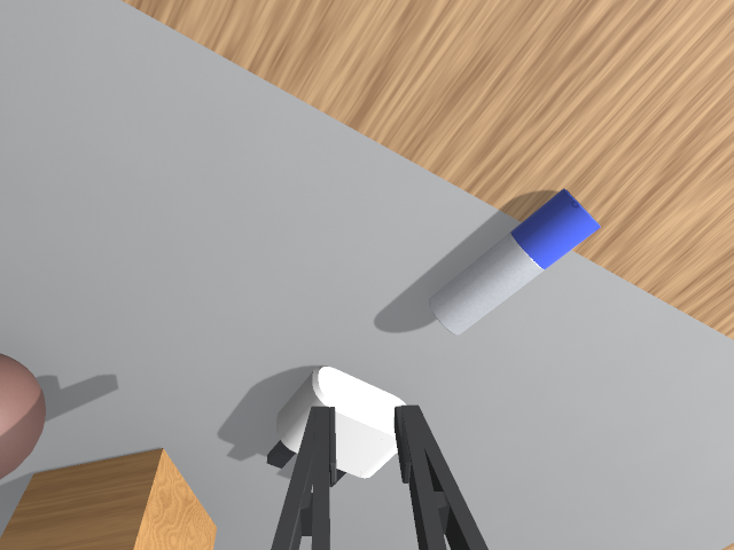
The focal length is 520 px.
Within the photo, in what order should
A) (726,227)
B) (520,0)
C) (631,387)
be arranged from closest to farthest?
(520,0) → (726,227) → (631,387)

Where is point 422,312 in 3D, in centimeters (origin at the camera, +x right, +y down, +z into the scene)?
(1.8, 1.2, 17.2)

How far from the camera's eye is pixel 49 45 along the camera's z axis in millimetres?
119

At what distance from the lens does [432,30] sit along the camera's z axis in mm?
126

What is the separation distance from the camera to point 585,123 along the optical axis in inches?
5.59

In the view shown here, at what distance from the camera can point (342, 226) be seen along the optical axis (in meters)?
0.15

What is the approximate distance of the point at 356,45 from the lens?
0.413 ft

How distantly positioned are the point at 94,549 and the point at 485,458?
14.7 centimetres

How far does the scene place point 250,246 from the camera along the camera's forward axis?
153 mm

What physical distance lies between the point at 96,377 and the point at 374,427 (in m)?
0.10

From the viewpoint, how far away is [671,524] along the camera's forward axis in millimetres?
252

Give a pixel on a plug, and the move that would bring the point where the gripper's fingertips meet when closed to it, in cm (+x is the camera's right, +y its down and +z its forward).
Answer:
(353, 417), offset (-0.4, 1.6, 5.7)

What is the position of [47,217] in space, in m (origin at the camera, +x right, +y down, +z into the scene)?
(-0.091, -0.016, 0.142)

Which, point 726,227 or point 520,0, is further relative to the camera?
point 726,227

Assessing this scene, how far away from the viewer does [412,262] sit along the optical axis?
0.16m

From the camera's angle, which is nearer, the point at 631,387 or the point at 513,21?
the point at 513,21

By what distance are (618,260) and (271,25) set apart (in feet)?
0.40

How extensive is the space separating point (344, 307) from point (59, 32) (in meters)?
0.11

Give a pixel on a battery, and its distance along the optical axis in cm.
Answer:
(513, 261), 14.8 cm
